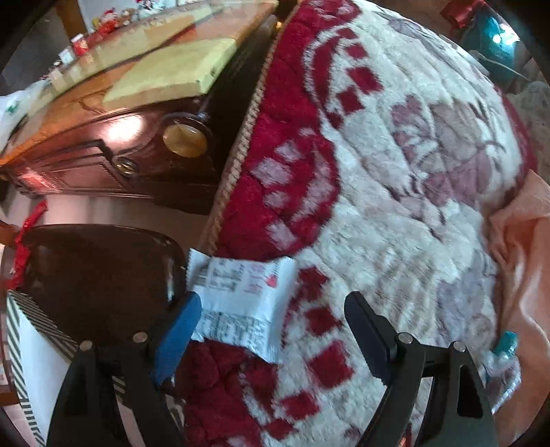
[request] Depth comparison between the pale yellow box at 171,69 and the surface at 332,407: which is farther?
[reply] the pale yellow box at 171,69
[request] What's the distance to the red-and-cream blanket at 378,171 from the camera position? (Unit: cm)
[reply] 17.2 cm
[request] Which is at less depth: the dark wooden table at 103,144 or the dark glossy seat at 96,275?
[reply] the dark glossy seat
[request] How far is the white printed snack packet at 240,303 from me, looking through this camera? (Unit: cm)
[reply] 11.3 cm
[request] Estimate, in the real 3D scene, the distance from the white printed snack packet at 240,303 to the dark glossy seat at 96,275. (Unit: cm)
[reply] 11.7 cm
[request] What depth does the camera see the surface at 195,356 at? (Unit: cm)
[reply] 12.3 cm
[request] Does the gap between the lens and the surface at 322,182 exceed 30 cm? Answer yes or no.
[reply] no
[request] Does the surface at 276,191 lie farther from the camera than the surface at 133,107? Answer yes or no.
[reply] no
